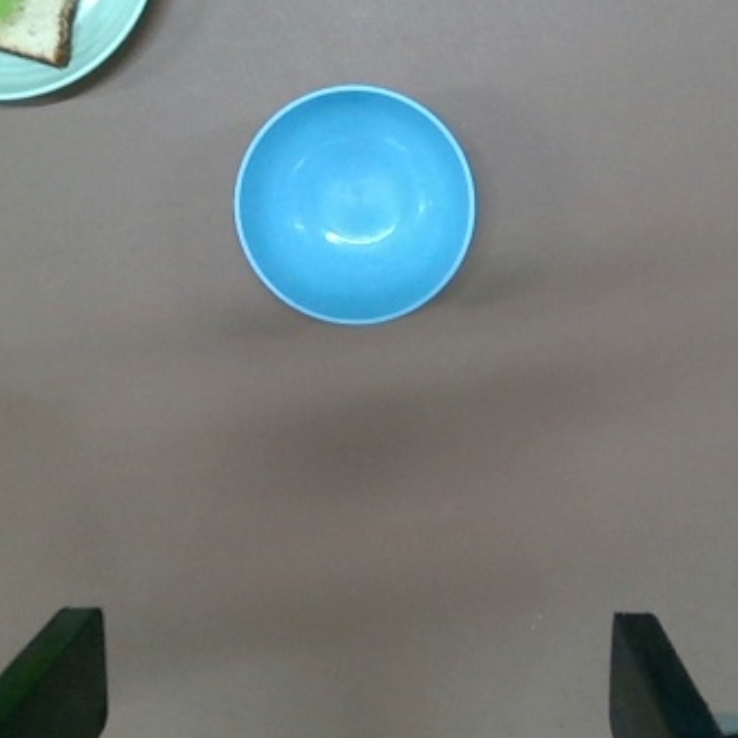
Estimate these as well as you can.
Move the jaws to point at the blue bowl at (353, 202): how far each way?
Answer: left by 28 mm, up by 93 mm
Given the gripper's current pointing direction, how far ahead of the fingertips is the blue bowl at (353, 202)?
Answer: 361 mm
